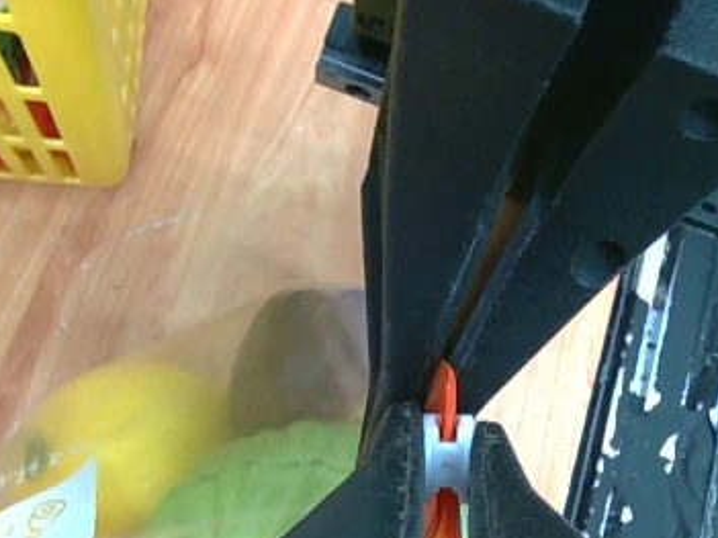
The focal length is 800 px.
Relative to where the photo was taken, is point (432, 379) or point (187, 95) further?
point (187, 95)

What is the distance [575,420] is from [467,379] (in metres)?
0.282

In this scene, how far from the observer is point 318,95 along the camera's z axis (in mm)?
436

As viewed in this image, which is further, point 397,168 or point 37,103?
point 37,103

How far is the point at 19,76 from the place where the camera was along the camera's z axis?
0.293 m

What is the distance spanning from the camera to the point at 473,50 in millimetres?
96

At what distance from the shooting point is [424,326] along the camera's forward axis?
0.441ft

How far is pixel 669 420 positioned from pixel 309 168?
9.09 inches

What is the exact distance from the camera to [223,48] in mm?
437

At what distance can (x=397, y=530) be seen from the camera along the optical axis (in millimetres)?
87

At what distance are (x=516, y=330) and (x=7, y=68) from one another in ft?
0.703

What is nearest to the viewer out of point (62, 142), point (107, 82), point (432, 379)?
point (432, 379)

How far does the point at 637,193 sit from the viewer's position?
0.108 m

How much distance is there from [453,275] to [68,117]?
0.753 feet

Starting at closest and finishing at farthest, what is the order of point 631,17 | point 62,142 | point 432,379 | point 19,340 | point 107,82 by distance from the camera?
1. point 631,17
2. point 432,379
3. point 107,82
4. point 62,142
5. point 19,340

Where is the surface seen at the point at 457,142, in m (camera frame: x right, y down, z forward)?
(0.014, -0.017, 0.110)

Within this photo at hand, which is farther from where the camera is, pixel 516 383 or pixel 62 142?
pixel 516 383

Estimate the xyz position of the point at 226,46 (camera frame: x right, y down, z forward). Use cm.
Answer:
(-6.8, -11.6, 43.8)

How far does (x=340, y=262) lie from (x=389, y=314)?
274 mm

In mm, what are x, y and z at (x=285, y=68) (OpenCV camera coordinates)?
(-38, -105, 438)

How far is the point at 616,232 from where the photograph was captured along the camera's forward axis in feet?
0.379

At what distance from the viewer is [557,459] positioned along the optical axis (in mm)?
393
